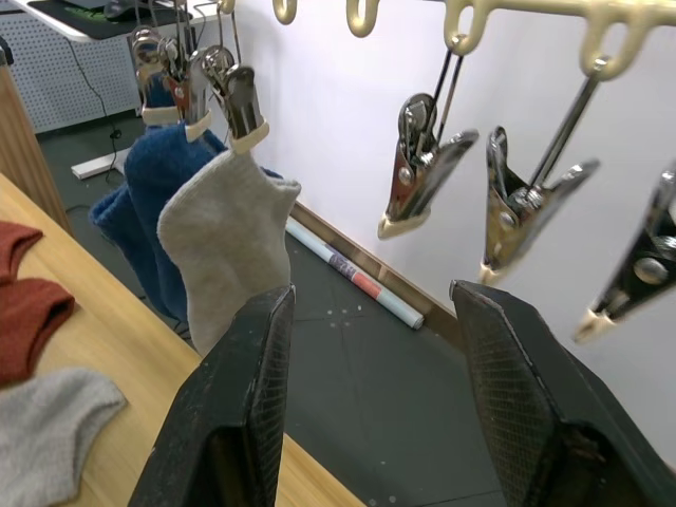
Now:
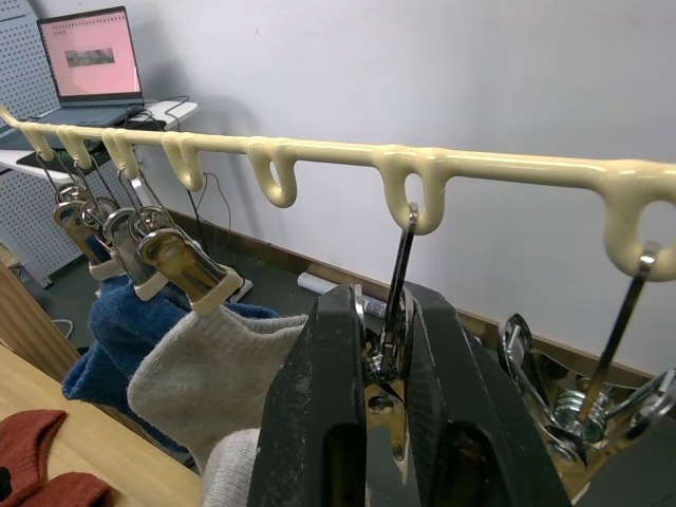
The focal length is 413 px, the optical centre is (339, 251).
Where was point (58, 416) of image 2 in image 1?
[36, 233]
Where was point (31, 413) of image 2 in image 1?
[10, 224]
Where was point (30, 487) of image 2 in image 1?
[1, 278]
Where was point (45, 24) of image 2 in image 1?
out of view
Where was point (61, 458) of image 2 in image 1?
[32, 267]
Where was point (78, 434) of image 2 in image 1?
[50, 253]
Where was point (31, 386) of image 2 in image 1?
[12, 203]
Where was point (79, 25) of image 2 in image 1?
out of view
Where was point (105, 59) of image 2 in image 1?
out of view
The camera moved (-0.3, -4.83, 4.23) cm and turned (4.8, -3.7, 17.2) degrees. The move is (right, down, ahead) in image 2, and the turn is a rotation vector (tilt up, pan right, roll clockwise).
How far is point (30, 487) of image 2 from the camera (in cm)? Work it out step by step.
Same point in image 1: (1, 278)
Lens distortion: too large to triangulate
Depth by eye ≈ 30.8 cm
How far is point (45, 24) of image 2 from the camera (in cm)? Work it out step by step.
Same point in image 1: out of view, so can't triangulate
Depth by eye ≈ 113.5 cm
